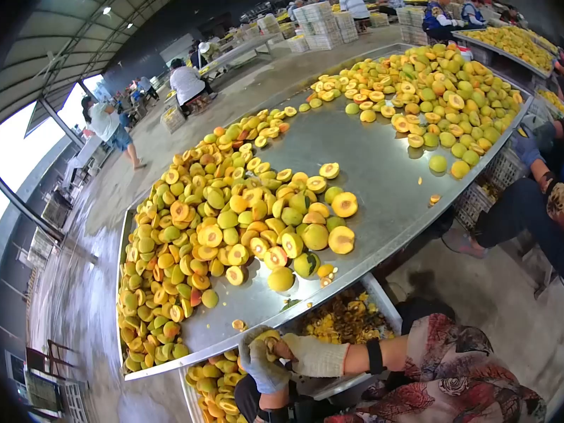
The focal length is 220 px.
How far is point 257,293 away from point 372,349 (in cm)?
35.4

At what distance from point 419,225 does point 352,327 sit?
1.531 feet

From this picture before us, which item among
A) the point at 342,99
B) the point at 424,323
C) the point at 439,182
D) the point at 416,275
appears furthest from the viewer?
the point at 342,99

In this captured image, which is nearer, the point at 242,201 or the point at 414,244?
the point at 242,201

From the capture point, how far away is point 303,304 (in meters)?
0.430

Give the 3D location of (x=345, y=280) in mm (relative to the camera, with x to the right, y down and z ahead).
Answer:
(130, 144, 421)

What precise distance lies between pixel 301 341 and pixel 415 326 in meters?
0.200

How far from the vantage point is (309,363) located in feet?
0.944

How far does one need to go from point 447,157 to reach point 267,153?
2.238 ft

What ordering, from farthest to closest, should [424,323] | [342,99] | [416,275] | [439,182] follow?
[342,99], [416,275], [439,182], [424,323]

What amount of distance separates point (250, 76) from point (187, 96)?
3.583 ft

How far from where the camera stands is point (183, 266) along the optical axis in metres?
0.604

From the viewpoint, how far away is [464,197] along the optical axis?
65.7 centimetres

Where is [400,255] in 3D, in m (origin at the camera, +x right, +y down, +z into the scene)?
(0.463, 0.173, 0.747)

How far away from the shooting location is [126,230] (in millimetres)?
1091

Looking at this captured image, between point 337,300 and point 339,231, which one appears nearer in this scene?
point 339,231

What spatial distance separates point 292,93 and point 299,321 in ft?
3.882

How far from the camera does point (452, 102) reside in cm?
54.5

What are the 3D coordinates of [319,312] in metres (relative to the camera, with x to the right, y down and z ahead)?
(0.142, 0.397, 0.775)

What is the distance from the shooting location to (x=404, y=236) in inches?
16.53

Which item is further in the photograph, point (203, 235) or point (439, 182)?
point (203, 235)

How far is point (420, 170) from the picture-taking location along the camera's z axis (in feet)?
1.769

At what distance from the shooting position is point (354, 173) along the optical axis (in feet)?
2.056
